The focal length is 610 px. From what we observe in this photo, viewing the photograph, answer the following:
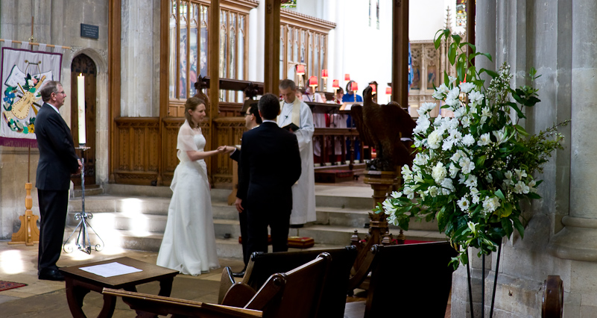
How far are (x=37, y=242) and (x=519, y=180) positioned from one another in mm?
6160

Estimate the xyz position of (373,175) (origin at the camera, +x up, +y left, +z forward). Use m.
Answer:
(-0.12, -0.54, 4.48)

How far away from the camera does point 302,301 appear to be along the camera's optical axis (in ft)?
6.95

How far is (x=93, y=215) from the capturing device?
7.39 metres

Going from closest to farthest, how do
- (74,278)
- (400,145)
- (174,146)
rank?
(74,278) → (400,145) → (174,146)

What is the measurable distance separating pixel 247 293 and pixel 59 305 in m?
2.99

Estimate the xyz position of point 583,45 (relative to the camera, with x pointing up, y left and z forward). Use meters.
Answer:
(0.48, -1.21, 2.61)

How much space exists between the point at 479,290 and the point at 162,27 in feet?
22.7

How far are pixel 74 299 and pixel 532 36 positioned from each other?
8.86ft

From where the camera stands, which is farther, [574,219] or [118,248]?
[118,248]

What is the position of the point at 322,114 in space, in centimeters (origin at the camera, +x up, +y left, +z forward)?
(77, -41, 1060)

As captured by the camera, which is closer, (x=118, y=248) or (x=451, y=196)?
(x=451, y=196)

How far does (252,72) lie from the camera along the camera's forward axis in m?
13.5

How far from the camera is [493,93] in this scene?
2553 mm

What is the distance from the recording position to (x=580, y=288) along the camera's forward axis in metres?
2.59

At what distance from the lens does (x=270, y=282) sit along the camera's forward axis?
1.87 meters

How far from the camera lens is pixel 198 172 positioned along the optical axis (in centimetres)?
559

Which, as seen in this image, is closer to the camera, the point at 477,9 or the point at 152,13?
the point at 477,9

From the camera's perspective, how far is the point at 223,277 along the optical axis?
8.46 feet

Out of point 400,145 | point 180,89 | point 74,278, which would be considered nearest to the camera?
point 74,278

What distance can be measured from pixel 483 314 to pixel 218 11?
6.36 meters

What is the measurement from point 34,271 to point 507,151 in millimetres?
4695

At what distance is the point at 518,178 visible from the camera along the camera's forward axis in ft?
7.91
